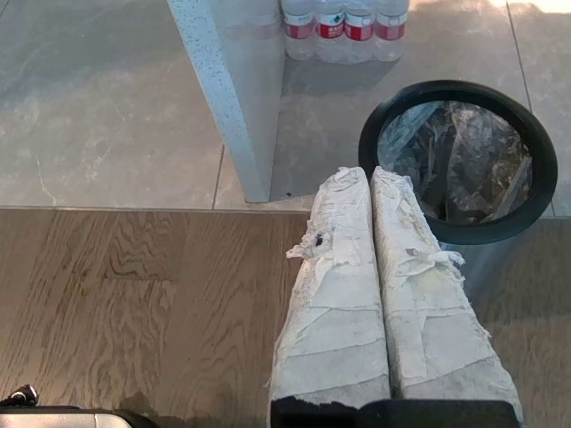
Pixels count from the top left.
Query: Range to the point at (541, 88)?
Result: 37.1in
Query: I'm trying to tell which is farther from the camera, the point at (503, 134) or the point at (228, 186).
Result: the point at (228, 186)
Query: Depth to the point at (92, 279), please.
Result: 32.3in
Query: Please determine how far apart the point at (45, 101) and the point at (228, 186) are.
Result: 19.2in
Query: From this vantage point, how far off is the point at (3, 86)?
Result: 42.5in
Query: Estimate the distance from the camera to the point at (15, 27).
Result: 46.6in
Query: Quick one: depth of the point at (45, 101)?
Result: 41.1in
